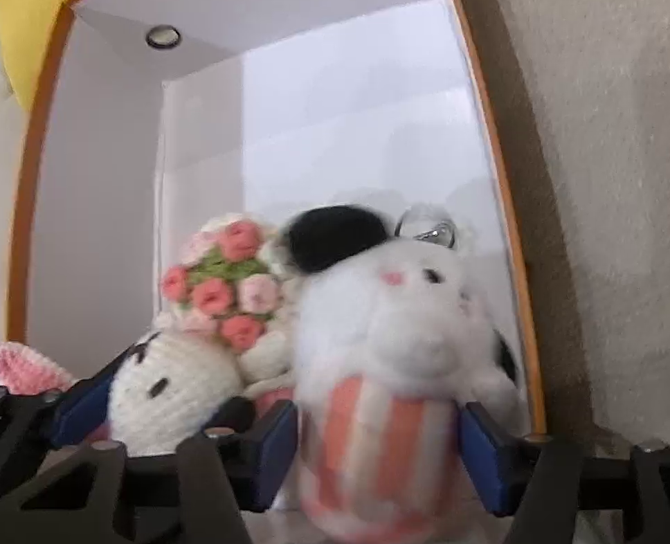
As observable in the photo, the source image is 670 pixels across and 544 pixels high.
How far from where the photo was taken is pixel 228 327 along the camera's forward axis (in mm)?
181

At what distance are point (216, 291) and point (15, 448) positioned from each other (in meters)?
0.097

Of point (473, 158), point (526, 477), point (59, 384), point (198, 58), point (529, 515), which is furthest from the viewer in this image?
point (198, 58)

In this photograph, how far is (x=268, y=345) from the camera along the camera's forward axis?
17.6 cm

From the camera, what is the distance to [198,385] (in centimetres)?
16.3

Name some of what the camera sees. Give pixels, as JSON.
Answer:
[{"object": "blurred fluffy plush", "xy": [389, 349]}]

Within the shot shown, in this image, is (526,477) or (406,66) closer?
(526,477)

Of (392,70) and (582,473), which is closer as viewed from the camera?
(582,473)

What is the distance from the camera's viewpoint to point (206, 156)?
314 millimetres

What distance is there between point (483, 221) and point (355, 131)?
0.087m

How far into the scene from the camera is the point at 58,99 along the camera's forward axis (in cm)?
22.9

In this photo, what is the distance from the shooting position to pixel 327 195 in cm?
27.1

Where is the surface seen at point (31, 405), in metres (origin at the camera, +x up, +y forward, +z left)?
(-0.048, 0.164, 0.116)

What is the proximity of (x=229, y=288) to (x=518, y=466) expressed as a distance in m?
0.126

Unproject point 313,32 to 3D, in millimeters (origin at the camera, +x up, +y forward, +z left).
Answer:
(150, 297, 16)

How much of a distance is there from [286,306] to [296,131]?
0.139m

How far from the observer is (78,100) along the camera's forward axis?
242 millimetres

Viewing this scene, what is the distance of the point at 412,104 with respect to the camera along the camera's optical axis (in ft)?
0.850
